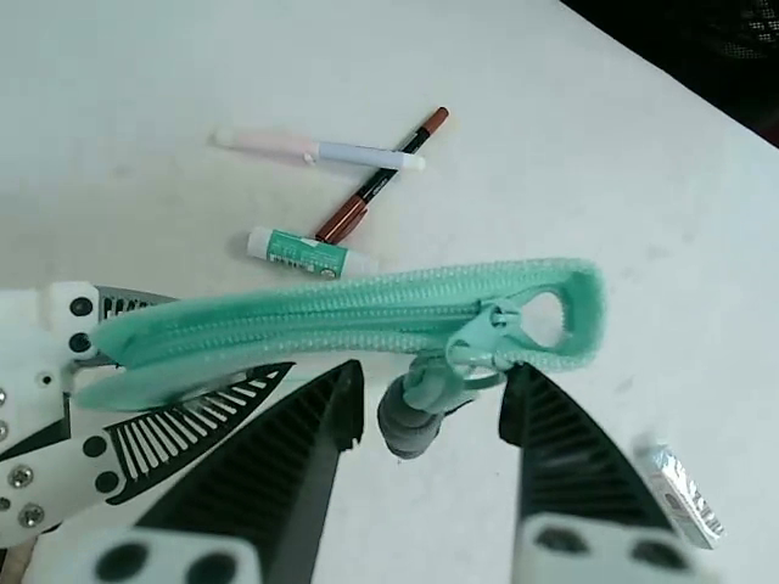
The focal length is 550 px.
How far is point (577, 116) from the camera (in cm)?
42.0
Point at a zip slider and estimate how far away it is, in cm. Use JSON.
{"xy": [475, 346], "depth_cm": 12.6}
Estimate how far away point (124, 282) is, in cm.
34.2
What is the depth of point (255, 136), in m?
0.384
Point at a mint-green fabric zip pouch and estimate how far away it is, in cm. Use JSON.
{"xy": [458, 310], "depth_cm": 13.1}
